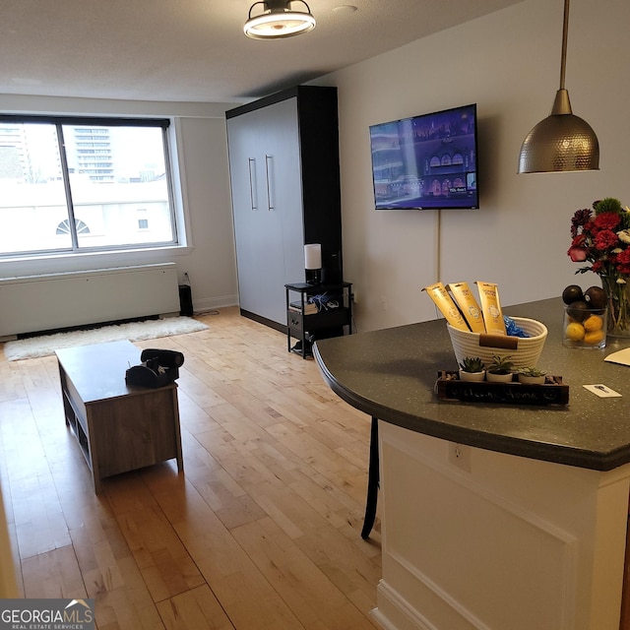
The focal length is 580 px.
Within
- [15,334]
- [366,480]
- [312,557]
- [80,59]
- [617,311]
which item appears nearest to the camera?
[617,311]

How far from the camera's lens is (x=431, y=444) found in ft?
5.28

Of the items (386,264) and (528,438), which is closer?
(528,438)

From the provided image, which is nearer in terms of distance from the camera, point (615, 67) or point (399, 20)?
point (615, 67)

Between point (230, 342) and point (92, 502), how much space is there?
2.94m

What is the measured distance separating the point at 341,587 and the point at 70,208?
5591 mm

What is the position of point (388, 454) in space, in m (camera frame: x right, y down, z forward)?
(0.22, 0.43, 1.78)

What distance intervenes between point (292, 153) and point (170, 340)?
2199 millimetres

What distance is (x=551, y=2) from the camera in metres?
3.15

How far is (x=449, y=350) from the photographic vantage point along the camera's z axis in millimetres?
1841

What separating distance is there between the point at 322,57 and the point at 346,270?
5.93 feet

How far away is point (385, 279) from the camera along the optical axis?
481 cm

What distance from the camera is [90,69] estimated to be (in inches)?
182

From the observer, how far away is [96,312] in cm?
637

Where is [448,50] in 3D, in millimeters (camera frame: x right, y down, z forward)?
(889, -1762, 3869)

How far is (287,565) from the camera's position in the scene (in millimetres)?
2195

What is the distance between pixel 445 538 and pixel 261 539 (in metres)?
1.00

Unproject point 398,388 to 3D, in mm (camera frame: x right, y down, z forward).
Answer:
(218, 192, 1521)

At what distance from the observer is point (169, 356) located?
2.89 meters

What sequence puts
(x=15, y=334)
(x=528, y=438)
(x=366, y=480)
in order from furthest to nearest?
1. (x=15, y=334)
2. (x=366, y=480)
3. (x=528, y=438)

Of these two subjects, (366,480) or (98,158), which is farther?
(98,158)

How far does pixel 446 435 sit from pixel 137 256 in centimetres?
597

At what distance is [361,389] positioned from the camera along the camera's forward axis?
1.53 meters
